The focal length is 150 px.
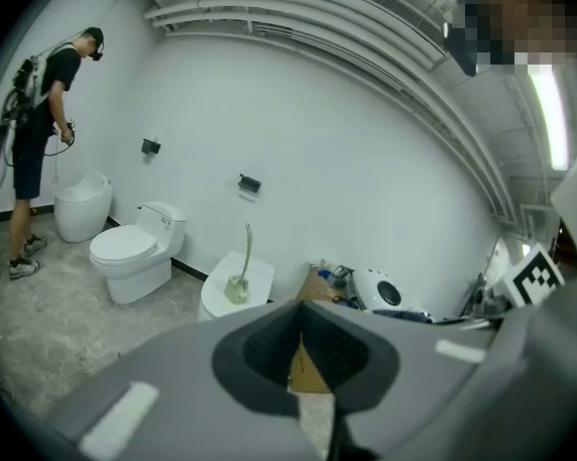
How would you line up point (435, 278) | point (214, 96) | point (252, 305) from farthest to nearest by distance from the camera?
point (435, 278) > point (214, 96) > point (252, 305)

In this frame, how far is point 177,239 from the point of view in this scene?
109.2 centimetres

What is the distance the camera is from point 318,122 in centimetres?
116.3

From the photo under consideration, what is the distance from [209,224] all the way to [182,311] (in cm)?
78.7

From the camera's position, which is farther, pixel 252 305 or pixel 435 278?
pixel 435 278

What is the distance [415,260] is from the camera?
1.449m

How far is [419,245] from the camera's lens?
141.5 cm

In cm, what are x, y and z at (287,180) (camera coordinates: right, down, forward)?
(-0.7, -43.4, 126.3)

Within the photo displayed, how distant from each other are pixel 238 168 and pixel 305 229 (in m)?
0.796

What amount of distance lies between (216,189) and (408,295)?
2492 mm

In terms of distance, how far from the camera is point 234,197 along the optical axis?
1291 mm

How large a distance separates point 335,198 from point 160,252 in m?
1.470

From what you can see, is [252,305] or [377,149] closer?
[252,305]

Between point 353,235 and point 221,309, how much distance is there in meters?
1.220

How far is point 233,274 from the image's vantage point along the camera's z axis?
0.976m

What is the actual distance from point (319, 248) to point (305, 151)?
0.883m

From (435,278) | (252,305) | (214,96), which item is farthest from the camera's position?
(435,278)

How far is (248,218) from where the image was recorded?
1.329m

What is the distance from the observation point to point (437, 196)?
4.276 ft

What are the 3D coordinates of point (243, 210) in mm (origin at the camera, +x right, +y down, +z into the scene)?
(-398, -177, 1315)

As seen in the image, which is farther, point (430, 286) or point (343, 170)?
point (430, 286)

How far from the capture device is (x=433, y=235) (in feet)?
4.578

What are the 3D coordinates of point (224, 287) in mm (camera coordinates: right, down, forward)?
(-373, 334, 827)
